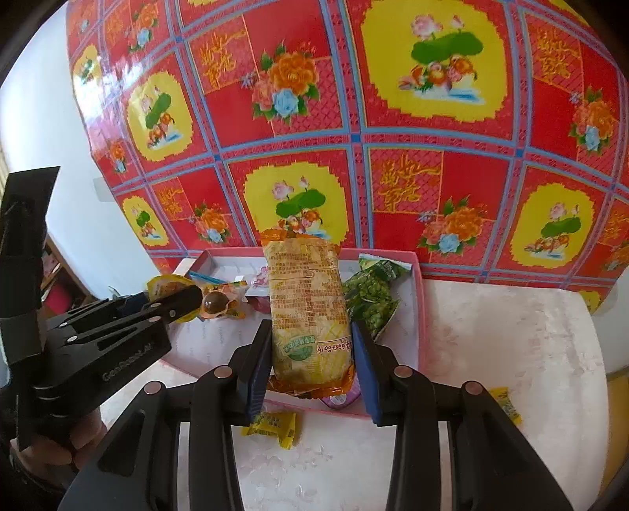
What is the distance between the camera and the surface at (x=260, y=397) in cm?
7.4

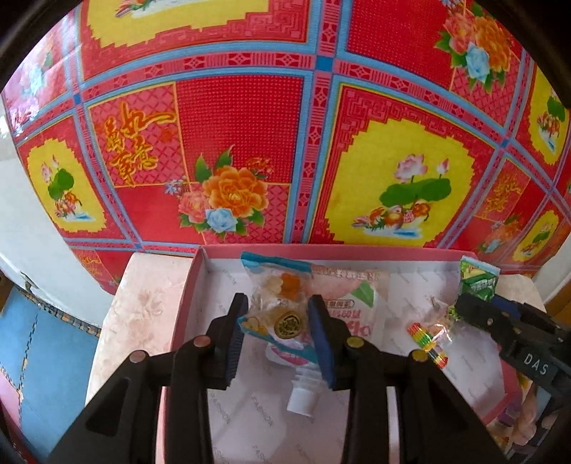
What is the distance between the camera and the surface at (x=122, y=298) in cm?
15.3

